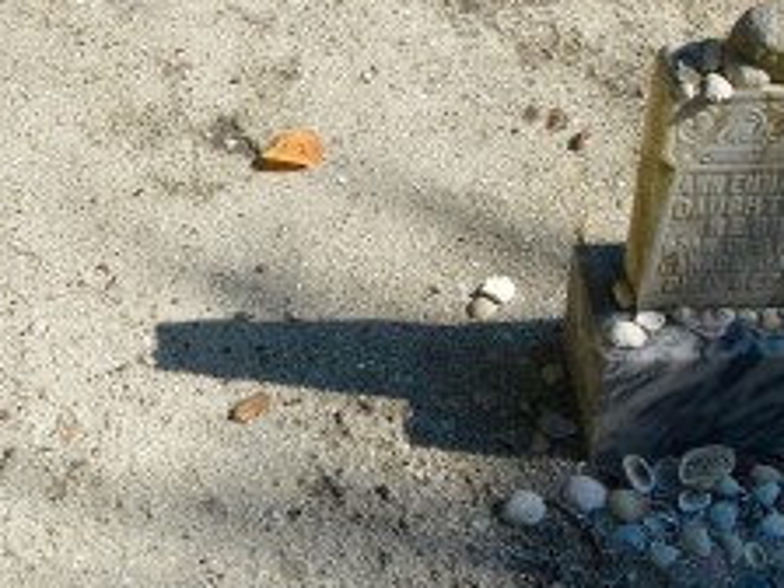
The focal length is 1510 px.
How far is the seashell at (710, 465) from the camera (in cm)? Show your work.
Edge pixels: (676, 467), (735, 467)
Physical span ~ 11.6 cm
Apparent span = 735 - 676 = 59 px
Distance = focal length * physical span / apparent span = 1510 * 11.6 / 59 = 296.9 cm
